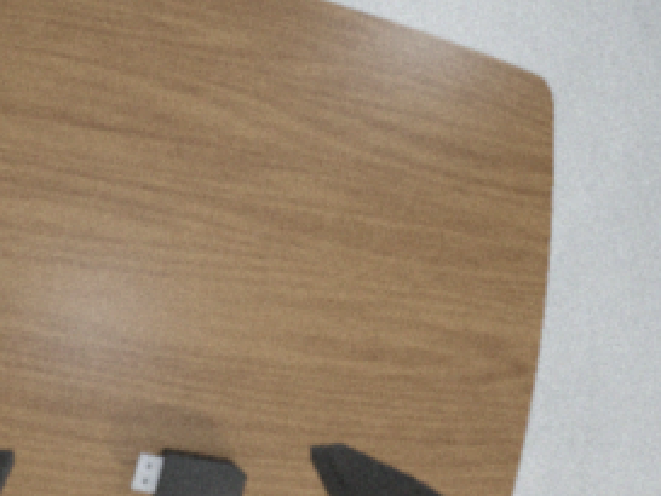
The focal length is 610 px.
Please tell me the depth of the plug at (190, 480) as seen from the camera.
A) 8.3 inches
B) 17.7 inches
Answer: A
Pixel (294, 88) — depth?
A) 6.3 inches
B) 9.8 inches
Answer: B
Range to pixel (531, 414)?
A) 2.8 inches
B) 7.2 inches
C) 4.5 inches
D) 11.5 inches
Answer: D
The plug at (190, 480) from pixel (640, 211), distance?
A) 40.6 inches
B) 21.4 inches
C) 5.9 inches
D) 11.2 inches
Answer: D
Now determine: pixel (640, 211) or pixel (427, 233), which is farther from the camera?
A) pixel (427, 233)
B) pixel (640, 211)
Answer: B
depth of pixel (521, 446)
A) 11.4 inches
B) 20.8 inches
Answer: A
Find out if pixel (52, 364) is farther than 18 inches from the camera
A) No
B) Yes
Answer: A
